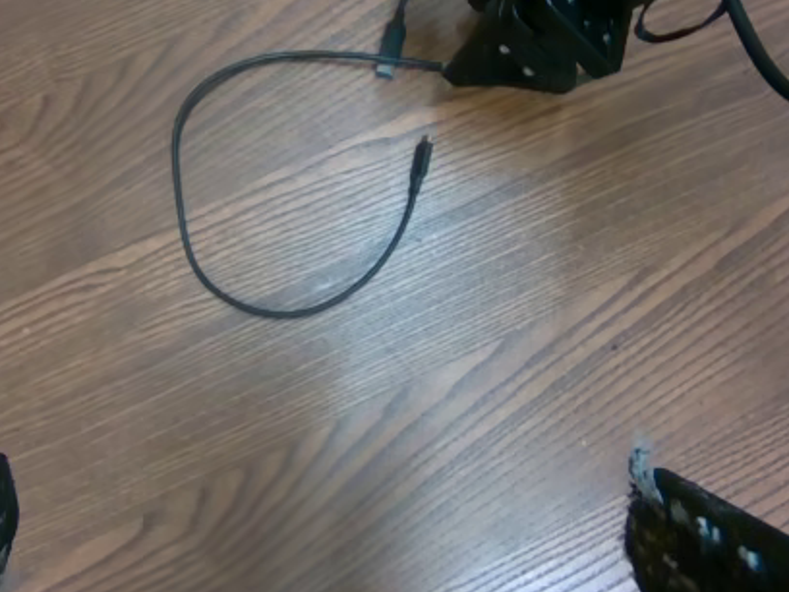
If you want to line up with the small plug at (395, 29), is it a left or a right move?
Right, as far as I can tell.
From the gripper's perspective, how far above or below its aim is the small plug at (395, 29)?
Nudge it 0.030 meters up.
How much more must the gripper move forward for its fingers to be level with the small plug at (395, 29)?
0.395 meters or so.
